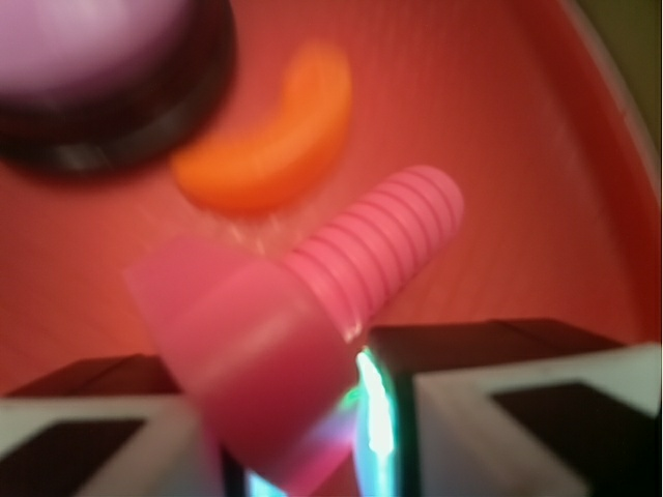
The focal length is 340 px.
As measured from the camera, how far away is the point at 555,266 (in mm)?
114

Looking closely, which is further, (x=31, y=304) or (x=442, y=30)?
(x=442, y=30)

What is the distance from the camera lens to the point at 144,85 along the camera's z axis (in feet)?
0.261

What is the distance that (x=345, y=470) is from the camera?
89 mm

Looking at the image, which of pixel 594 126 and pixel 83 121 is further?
pixel 594 126

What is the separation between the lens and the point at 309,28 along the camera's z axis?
117mm

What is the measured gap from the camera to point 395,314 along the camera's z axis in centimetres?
10.2

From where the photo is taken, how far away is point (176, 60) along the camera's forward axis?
0.271ft

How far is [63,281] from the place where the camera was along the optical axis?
0.089 m

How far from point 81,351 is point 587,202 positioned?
0.174 meters

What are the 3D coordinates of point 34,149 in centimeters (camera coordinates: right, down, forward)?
(-7.3, -2.7, 8.2)

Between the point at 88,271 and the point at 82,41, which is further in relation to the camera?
the point at 88,271

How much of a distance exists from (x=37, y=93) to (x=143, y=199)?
1.40 inches

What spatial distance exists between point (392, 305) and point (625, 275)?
95 millimetres

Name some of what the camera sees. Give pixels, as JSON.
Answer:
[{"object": "hot-pink triangle", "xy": [274, 342]}]

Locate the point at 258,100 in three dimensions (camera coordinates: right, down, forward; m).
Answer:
(-0.018, -0.049, 0.108)

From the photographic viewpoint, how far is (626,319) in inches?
4.54

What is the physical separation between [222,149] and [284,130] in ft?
0.057
